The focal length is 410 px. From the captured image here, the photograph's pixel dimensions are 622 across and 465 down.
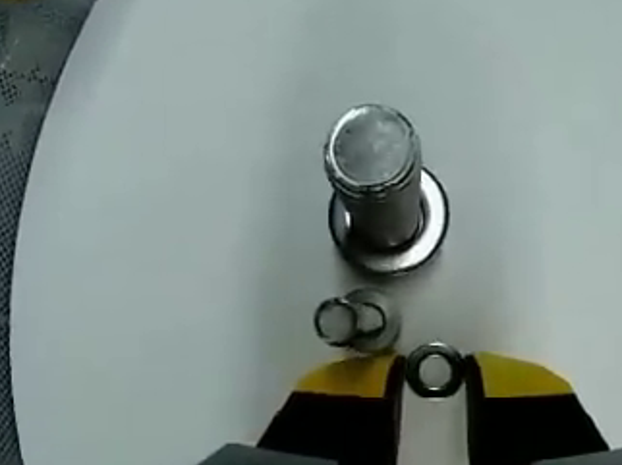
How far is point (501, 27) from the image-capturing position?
0.145m

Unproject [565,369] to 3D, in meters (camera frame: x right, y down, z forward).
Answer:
(0.082, 0.050, 0.114)

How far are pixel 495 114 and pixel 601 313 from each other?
0.085 m

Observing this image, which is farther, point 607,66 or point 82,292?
point 82,292

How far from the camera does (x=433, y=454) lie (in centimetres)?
11.9

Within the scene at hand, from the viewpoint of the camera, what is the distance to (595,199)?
0.400 feet

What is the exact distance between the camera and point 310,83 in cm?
15.9

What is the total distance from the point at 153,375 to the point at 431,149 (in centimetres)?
14.0

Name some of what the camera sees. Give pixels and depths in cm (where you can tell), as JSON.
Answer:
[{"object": "stud", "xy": [379, 174], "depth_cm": 7.3}, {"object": "small ring", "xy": [435, 371]}]

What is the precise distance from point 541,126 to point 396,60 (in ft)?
0.212

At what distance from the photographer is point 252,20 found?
0.175 metres

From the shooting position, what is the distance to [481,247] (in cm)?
12.9

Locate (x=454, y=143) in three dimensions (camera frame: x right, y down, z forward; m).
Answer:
(0.052, -0.032, 0.139)

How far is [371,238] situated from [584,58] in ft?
0.408

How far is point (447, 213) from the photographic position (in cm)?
11.6

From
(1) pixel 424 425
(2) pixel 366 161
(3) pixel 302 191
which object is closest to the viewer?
(2) pixel 366 161

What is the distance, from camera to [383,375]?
92 mm

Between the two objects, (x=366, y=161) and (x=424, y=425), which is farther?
(x=424, y=425)
